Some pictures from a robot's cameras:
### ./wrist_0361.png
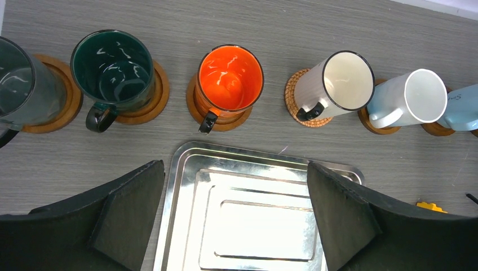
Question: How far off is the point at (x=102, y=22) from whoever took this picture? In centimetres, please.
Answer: 36.8 centimeters

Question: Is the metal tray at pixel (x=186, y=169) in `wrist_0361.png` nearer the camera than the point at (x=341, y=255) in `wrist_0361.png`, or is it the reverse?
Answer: the point at (x=341, y=255) in `wrist_0361.png`

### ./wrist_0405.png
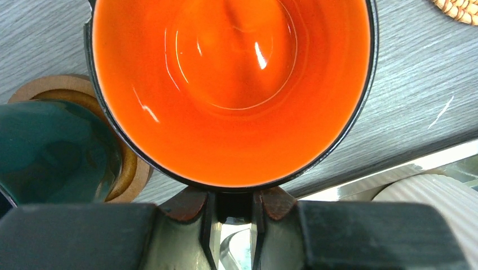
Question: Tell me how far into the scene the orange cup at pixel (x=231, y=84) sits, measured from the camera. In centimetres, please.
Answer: 15.2 centimeters

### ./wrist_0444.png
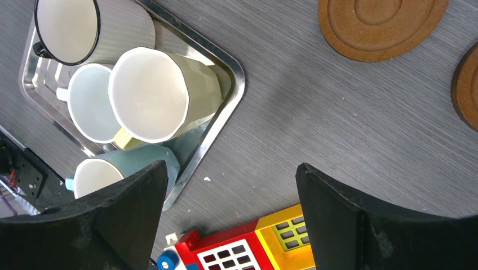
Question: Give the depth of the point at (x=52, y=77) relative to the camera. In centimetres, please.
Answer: 40.1 centimeters

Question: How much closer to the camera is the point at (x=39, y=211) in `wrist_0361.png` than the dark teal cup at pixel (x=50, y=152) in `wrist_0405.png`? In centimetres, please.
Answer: 4.3 centimeters

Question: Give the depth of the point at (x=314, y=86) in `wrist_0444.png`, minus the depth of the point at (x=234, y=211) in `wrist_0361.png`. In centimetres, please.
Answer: -11.9 centimeters

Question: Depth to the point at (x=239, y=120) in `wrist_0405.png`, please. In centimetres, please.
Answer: 14.1 centimeters

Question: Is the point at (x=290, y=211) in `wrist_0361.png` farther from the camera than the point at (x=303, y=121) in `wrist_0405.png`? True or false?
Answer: true

